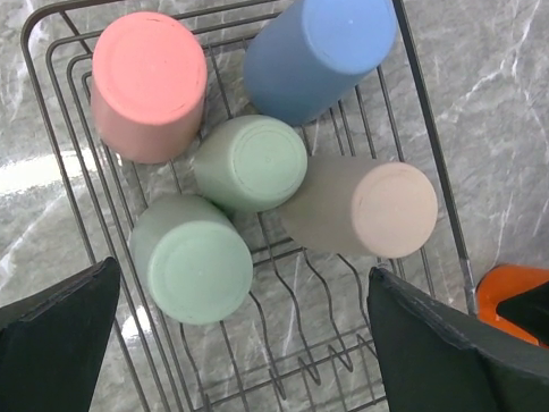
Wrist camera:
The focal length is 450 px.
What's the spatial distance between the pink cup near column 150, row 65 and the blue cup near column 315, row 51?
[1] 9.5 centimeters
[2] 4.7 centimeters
1
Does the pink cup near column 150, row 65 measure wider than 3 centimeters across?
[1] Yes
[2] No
1
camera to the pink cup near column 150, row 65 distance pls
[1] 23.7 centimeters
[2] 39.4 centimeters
1
